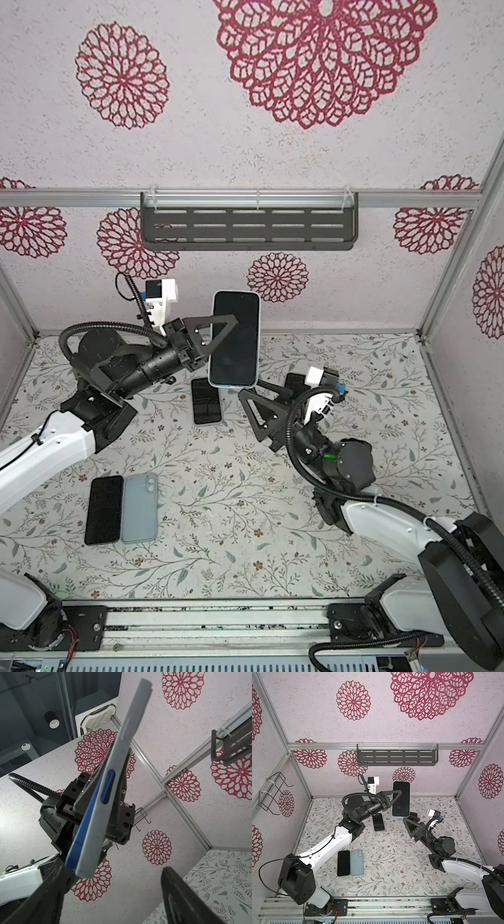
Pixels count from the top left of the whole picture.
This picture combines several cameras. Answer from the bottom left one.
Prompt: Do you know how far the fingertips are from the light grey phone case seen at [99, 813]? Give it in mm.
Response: 41

